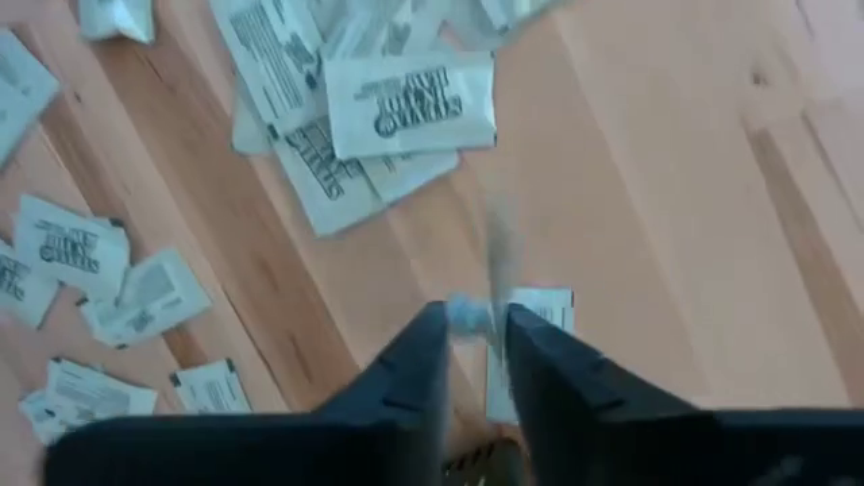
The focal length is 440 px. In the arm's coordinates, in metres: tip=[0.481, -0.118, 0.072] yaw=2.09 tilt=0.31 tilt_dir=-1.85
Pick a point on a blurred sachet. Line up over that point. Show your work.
Blurred sachet: pixel (502, 257)
Spot straight below the gripper: (505, 265)
Offset right in the picture ≈ -0.001 m
Offset up in the picture ≈ 0.003 m
Picture right, in the arm's axes = (cos(yaw), sin(yaw)) = (cos(2.09), sin(2.09)) = (-0.496, 0.868)
Picture up, in the arm's axes = (-sin(yaw), cos(yaw)) = (-0.868, -0.496)
Move = offset right × picture right + offset up × picture up = -0.001 × (-0.496, 0.868) + 0.003 × (-0.868, -0.496) = (-0.002, -0.002) m
Goal = tip + move = (0.481, -0.118) + (-0.002, -0.002) = (0.479, -0.120) m
Distance to move = √((-0.002)² + (-0.002)²) = 0.003 m
Lined up before moving (within 0.02 m)? 0.003 < 0.02, so yes
